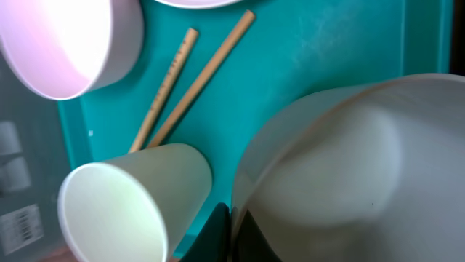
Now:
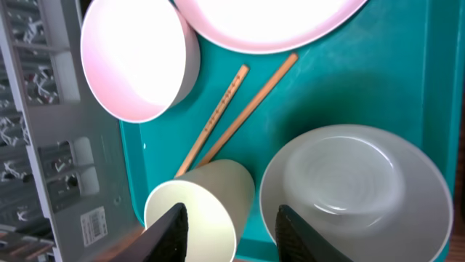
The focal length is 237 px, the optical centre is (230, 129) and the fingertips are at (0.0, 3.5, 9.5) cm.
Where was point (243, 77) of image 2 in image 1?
[191, 42]
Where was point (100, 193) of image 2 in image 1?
[32, 189]
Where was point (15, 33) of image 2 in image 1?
out of view
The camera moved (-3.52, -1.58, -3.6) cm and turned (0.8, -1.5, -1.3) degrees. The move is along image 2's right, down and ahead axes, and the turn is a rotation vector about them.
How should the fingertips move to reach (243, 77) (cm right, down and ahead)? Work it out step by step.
Same point in image 1: (191, 42)
Lens distortion: small
With the camera's turn undone = (191, 42) rotated by (-0.8, 1.5, 1.3) degrees = (199, 45)
Shift in x = 199 - 243 = -44 px
Pixels from centre = 199 - 230 = -31 px
Depth = (focal length * move right - pixels from centre * move ahead) / shift = (237 * (-3.52) - (-31) * (-3.6)) / (-44) = (-834.24 - 111.6) / (-44) = -945.84 / (-44) = 21.5 cm
Right of the camera = (x - centre x) * depth / focal length = (243 - 230) * 21.5 / 237 = 1.2 cm
Down from the camera = (y - centre y) * depth / focal length = (77 - 129) * 21.5 / 237 = -4.7 cm
Offset = (right, down, depth) - fingertips = (1.2, -4.7, 21.5) - (0.0, 3.5, 9.5) = (1.2, -8.2, 12.0) cm
Between the fingers? no
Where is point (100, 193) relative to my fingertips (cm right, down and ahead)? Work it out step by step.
Same point in image 1: (32, 189)
Lens distortion: small
With the camera's turn undone = (32, 189) rotated by (-0.8, 1.5, 1.3) degrees = (40, 187)
Shift in x = 40 - 100 = -60 px
Pixels from centre = 40 - 230 = -190 px
Depth = (focal length * move right - pixels from centre * move ahead) / shift = (237 * (-3.52) - (-190) * (-3.6)) / (-60) = (-834.24 - 684) / (-60) = -1518.24 / (-60) = 25.3 cm
Right of the camera = (x - centre x) * depth / focal length = (100 - 230) * 25.3 / 237 = -13.9 cm
Down from the camera = (y - centre y) * depth / focal length = (193 - 129) * 25.3 / 237 = 6.8 cm
Offset = (right, down, depth) - fingertips = (-13.9, 6.8, 25.3) - (0.0, 3.5, 9.5) = (-13.9, 3.3, 15.8) cm
Between the fingers? no
